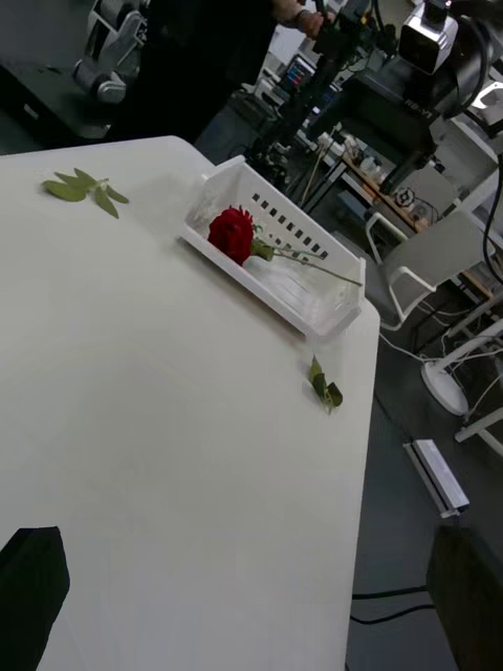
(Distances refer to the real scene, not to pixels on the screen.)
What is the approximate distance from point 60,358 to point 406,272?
178.3 cm

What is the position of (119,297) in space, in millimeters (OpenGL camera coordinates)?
(-178, 53, -565)

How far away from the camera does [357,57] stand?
1.087 metres

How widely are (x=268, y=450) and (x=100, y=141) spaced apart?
1922mm

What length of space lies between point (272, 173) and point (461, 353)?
7.439ft

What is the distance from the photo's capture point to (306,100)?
1.090 meters

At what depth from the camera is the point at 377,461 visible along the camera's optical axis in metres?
2.085

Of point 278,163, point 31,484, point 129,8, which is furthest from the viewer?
point 129,8

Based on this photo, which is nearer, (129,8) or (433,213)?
(129,8)

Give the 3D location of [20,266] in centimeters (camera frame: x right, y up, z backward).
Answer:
(-27.8, 8.4, -49.6)

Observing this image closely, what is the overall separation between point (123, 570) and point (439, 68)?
56.1 centimetres

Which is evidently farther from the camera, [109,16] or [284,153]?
[109,16]

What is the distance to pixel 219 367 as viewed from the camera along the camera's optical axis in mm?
594

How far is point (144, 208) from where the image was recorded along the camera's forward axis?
2.474 ft

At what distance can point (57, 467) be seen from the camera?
0.373 m

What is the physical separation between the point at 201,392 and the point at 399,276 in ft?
5.451

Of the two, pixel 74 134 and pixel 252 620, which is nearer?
pixel 252 620

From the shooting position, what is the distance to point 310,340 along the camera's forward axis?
2.645 feet

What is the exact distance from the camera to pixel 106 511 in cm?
37.5

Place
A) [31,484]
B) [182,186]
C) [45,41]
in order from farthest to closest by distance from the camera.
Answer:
[45,41] → [182,186] → [31,484]

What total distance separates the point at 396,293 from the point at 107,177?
1.642 m

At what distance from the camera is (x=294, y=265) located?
3.146 ft

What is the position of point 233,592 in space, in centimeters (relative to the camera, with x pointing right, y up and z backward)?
(-1.6, -24.9, -39.5)
